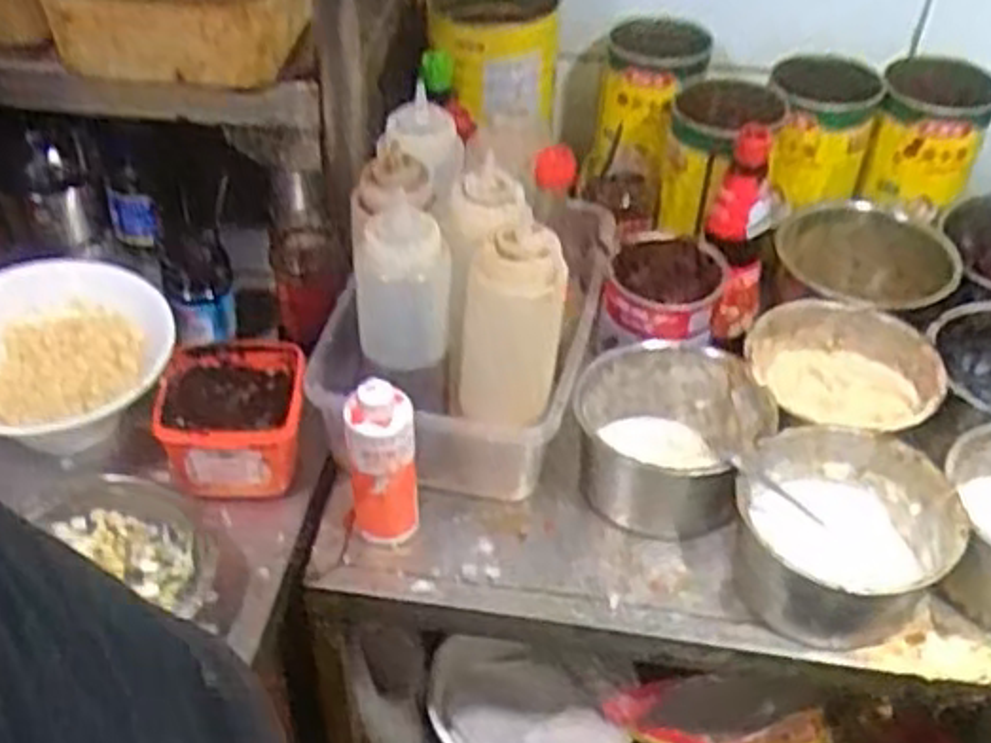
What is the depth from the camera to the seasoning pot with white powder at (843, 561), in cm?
85.7
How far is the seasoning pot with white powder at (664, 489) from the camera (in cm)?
94.6
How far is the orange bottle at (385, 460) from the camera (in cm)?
89.0
